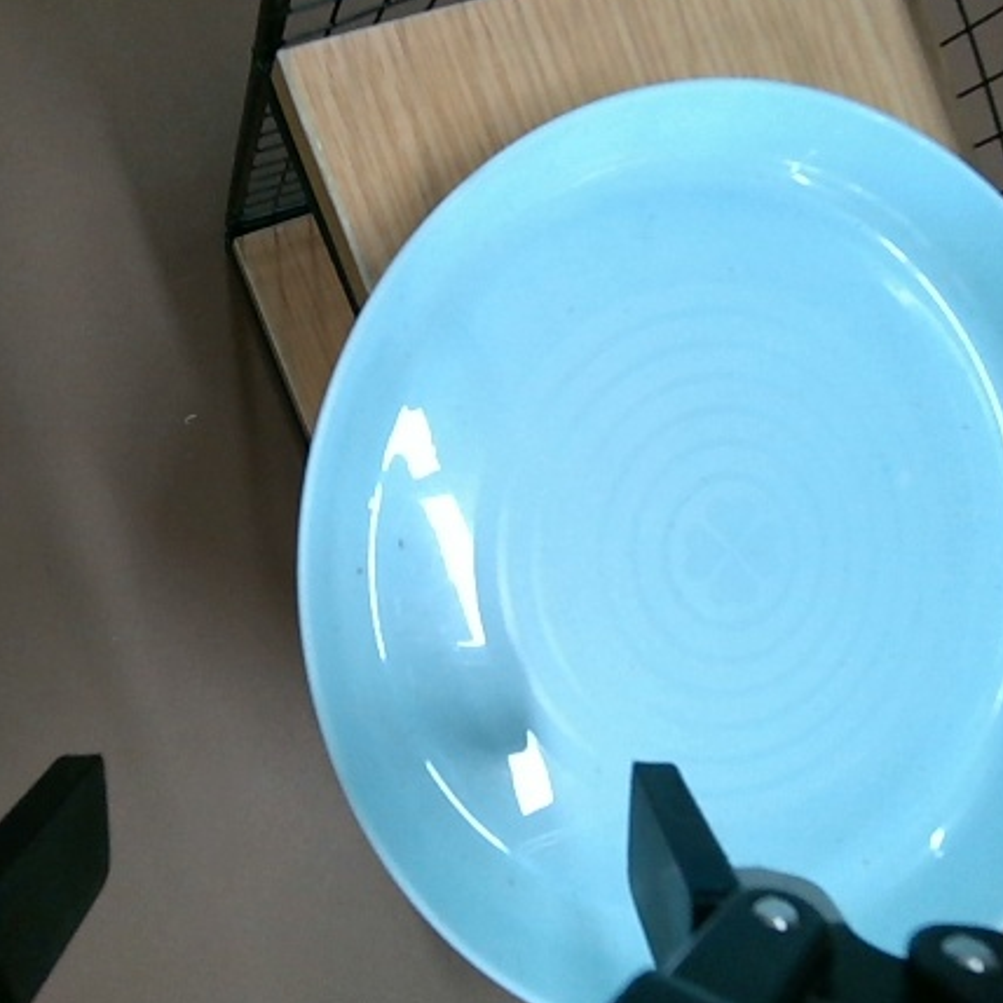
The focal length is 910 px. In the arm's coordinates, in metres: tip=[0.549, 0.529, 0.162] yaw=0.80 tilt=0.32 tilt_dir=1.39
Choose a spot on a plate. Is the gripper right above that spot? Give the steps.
Plate: pixel (725, 535)
Going straight down, the gripper lands at: (377, 786)
Error right in the image ≈ 0.071 m
Error up in the image ≈ 0.044 m
Image right, in the arm's axes = (cos(yaw), sin(yaw)) = (cos(0.80), sin(0.80)) = (0.697, 0.717)
Image up, in the arm's axes = (-sin(yaw), cos(yaw)) = (-0.717, 0.697)
Move = error right × image right + error up × image up = 0.071 × (0.697, 0.717) + 0.044 × (-0.717, 0.697) = (0.018, 0.082) m
New position = tip + move = (0.549, 0.529) + (0.018, 0.082) = (0.567, 0.611) m
Length of the move = √(0.018² + 0.082²) = 0.084 m
Lined up (within 0.02 m)? 0.084 ≥ 0.02, so no
